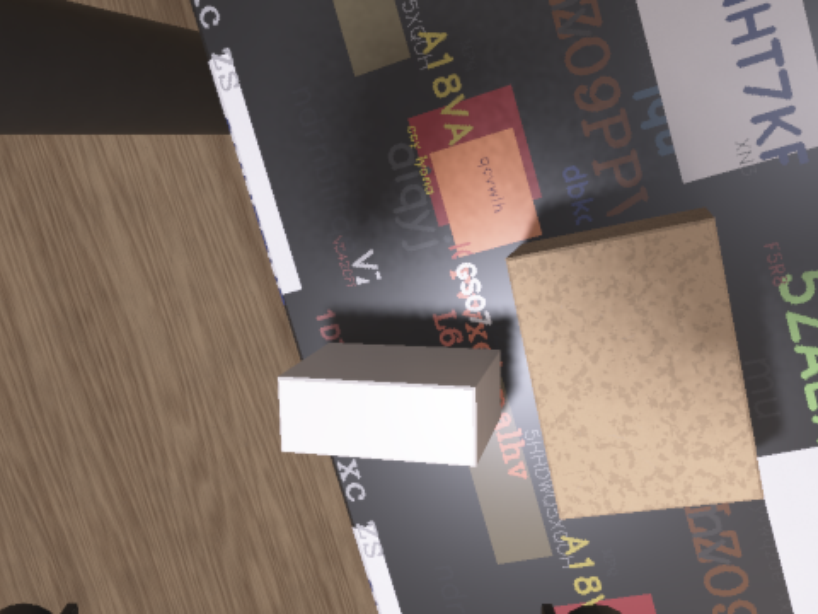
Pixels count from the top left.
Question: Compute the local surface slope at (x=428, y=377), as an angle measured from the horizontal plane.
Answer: 89 degrees

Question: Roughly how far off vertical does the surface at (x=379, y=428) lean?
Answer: 90 degrees

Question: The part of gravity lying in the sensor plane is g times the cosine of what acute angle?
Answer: 72 degrees

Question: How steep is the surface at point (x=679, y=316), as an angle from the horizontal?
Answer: 0 degrees

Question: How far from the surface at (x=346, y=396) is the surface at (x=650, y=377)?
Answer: 8.0 cm

